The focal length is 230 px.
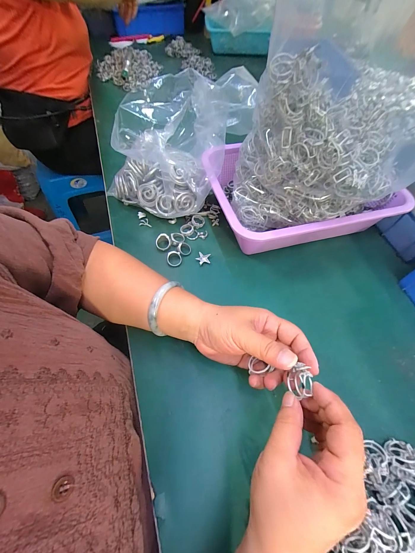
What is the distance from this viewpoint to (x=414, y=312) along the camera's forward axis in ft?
1.156

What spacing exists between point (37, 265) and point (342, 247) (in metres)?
0.442

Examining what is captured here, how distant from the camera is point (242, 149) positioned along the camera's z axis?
1.117 ft

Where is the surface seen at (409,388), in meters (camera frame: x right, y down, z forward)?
(0.251, 0.139, 0.285)

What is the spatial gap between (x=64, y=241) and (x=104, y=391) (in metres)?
0.165

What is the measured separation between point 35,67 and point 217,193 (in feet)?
2.244

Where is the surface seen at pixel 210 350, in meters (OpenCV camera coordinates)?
(0.003, 0.079, 0.247)

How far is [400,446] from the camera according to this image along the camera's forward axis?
0.804 feet

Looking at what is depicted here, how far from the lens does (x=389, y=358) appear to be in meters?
0.305

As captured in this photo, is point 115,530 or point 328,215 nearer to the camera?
point 115,530

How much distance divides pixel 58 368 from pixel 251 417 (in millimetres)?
208

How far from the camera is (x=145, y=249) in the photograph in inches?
14.98

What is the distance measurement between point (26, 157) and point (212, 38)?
3.699ft

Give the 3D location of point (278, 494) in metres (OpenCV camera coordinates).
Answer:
(0.048, 0.147, 0.155)

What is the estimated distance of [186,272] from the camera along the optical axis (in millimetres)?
363

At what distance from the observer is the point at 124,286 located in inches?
10.84

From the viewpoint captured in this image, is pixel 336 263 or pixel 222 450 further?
pixel 336 263

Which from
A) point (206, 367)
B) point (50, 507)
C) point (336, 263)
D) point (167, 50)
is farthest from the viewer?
point (167, 50)

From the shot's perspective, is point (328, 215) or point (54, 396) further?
point (328, 215)

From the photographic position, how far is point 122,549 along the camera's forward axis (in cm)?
16.1

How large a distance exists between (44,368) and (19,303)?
0.178 feet

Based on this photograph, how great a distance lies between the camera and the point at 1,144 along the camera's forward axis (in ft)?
3.851

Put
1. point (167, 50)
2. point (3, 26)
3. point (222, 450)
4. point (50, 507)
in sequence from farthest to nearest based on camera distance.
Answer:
point (167, 50) > point (3, 26) > point (222, 450) > point (50, 507)
